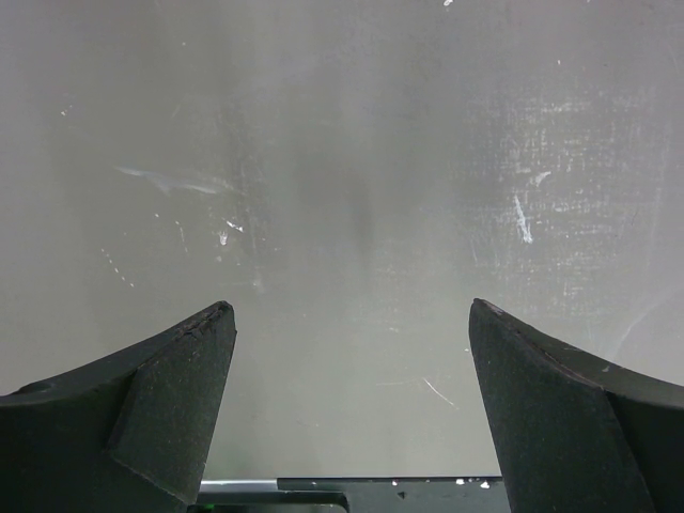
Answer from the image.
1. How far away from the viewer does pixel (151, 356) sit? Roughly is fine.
about 9cm
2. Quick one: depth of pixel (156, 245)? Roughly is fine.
about 24cm
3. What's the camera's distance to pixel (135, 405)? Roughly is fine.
about 8cm
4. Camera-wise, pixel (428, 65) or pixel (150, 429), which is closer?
pixel (150, 429)
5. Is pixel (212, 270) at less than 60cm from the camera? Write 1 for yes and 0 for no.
1
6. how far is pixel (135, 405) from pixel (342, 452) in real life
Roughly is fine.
about 23cm
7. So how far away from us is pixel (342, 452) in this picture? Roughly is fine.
about 28cm
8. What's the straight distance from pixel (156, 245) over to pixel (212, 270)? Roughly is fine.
about 4cm
